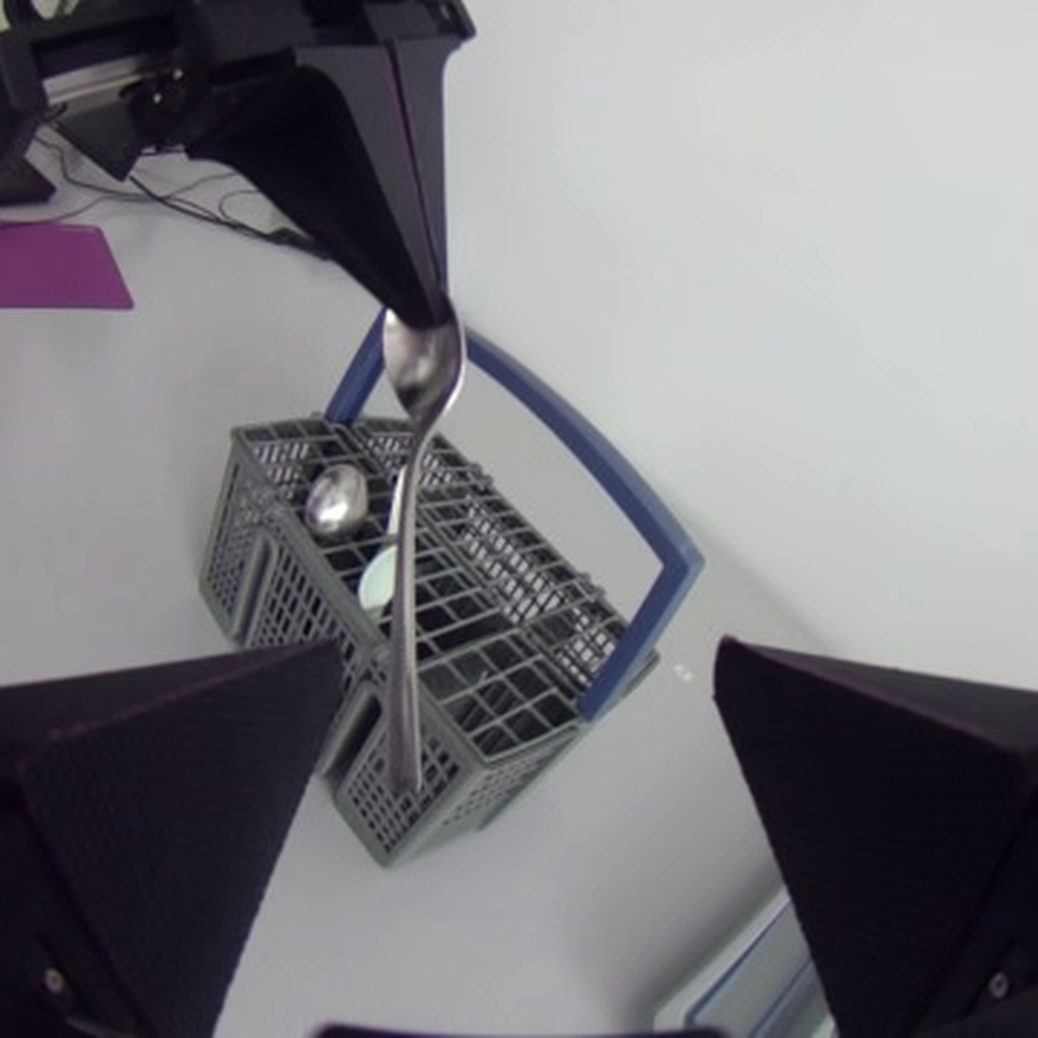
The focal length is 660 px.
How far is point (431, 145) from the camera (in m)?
0.15
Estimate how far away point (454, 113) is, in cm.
104.9
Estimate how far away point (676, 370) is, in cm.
84.4
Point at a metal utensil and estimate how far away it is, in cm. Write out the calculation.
Location: (341, 491)
Edge pixels: (335, 465), (335, 537)
Apparent size = 537 - 465 = 72 px
True size ≈ 3.3 cm
Depth = focal length × true size / apparent size = 660 × 3.3 / 72 = 30.2 cm
